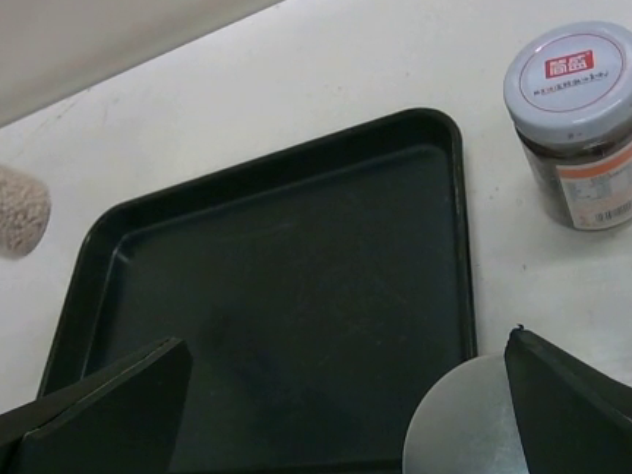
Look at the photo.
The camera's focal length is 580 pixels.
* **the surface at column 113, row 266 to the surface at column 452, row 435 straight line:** 429 mm.
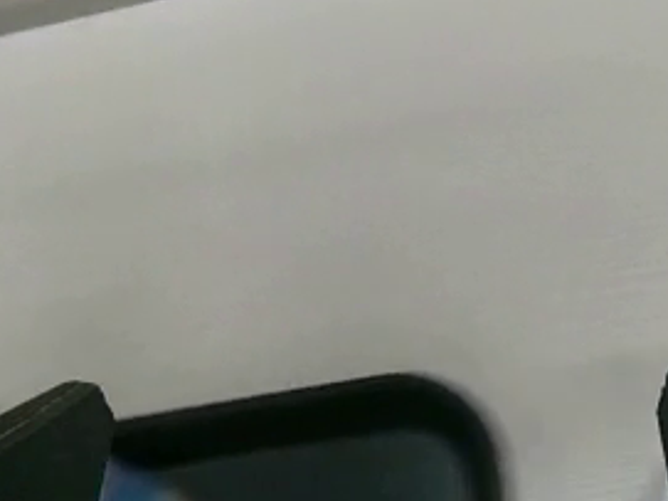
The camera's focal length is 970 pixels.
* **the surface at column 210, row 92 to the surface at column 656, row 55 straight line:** 204 mm.
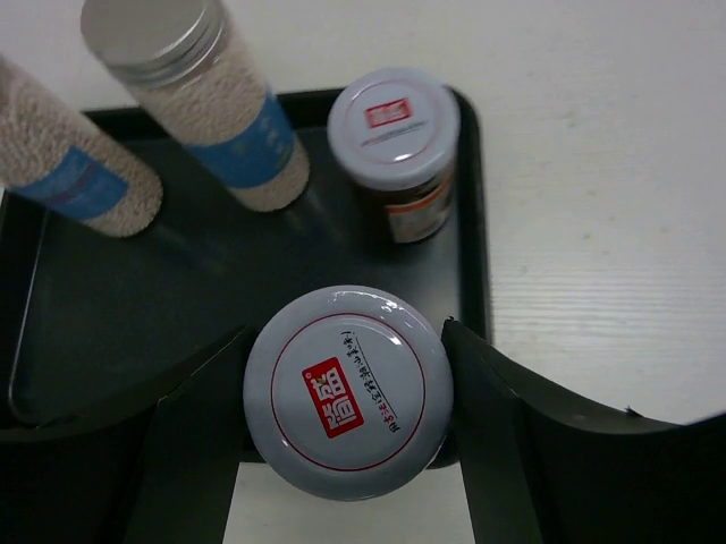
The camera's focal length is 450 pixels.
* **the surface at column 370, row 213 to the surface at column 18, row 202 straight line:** 270 mm.
